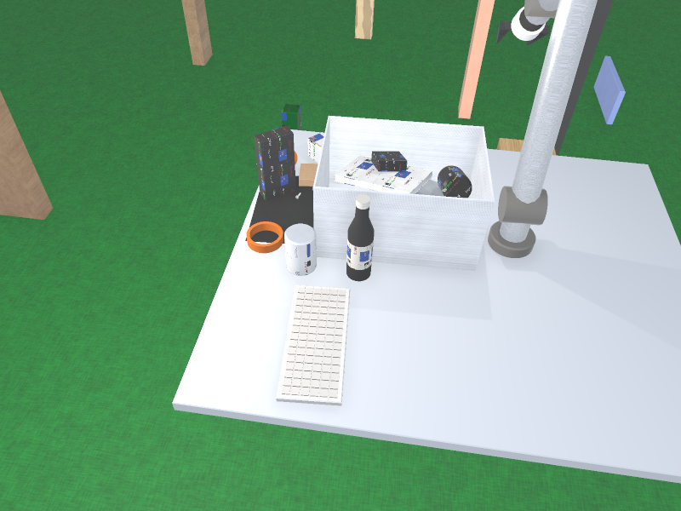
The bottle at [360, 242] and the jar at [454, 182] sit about 0.9 feet from each other.
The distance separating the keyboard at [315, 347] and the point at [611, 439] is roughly 2.0 feet.
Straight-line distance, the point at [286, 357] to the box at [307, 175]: 2.0 feet.
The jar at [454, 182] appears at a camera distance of 4.4 feet.
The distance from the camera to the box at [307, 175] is 5.3 feet.
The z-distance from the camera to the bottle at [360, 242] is 4.1 feet.
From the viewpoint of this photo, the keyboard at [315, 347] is 3.9 feet away.
